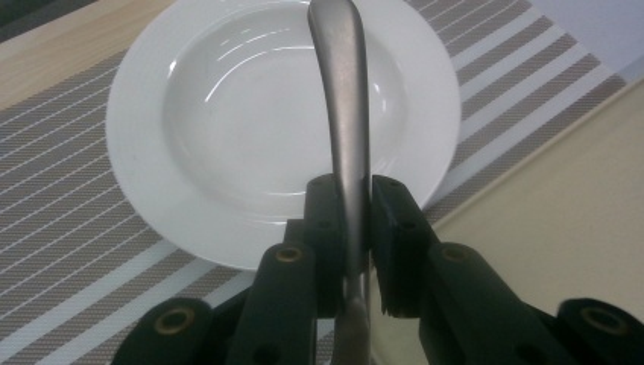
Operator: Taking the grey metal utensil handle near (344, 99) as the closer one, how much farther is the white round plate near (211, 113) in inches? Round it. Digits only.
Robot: 5
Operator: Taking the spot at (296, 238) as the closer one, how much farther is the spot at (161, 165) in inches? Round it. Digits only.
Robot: 4
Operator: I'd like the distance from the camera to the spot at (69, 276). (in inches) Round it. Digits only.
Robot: 8
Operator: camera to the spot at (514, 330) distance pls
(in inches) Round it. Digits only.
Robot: 2
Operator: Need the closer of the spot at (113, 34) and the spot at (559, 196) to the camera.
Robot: spot at (559, 196)
